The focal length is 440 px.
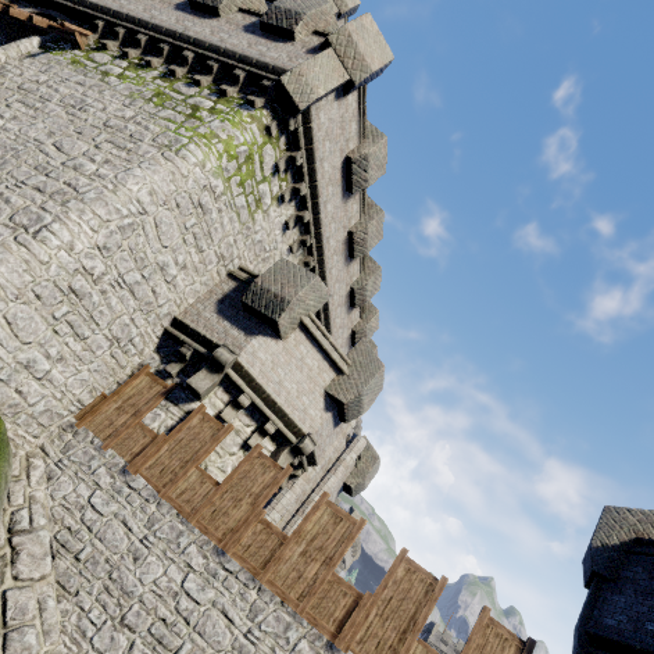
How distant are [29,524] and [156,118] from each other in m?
9.94

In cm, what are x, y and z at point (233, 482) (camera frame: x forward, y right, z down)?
(1007, -208, 358)

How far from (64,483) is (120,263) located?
5163 millimetres

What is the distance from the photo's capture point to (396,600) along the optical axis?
8233mm

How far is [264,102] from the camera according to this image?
1252 centimetres

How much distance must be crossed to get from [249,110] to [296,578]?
11.4 meters

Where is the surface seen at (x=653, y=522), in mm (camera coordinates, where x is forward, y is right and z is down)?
(10021, 8191, 4918)

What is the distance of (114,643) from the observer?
8.25 meters

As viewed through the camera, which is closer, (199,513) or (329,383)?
(199,513)

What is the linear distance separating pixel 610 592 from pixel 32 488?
13410 millimetres

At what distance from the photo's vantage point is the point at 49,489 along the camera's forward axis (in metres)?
10.3

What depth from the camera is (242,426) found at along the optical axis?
1217 centimetres

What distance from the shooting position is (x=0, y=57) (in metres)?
14.6

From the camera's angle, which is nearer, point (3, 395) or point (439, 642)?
point (3, 395)

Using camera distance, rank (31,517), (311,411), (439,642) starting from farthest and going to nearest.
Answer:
(439,642)
(311,411)
(31,517)

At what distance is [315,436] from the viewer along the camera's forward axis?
42.3ft

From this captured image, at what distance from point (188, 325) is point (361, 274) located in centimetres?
954

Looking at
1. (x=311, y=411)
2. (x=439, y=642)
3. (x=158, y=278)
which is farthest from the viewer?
(x=439, y=642)

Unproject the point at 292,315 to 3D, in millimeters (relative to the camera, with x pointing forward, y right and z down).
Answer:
(12398, -895, -241)

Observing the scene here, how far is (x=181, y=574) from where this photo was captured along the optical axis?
29.3 ft

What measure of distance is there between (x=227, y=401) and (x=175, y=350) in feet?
6.84

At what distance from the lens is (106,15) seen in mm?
15761

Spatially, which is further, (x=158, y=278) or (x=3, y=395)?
(x=158, y=278)
